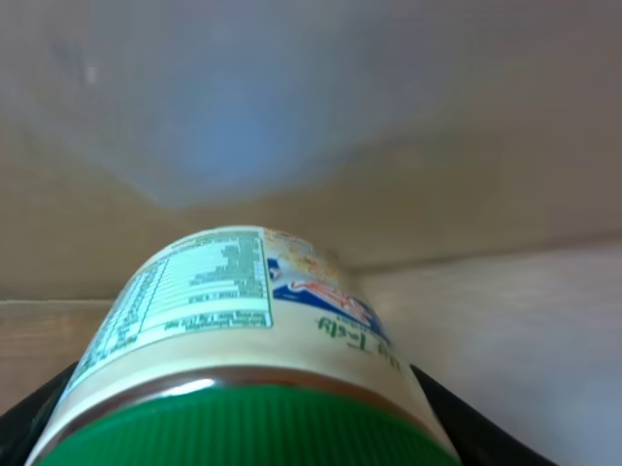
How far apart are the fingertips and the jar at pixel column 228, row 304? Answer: About 3.1 centimeters from the jar at pixel column 228, row 304.
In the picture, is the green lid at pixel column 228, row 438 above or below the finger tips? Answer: The green lid at pixel column 228, row 438 appears below the finger tips in the picture.
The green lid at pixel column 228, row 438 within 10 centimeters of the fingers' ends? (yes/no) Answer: Yes.
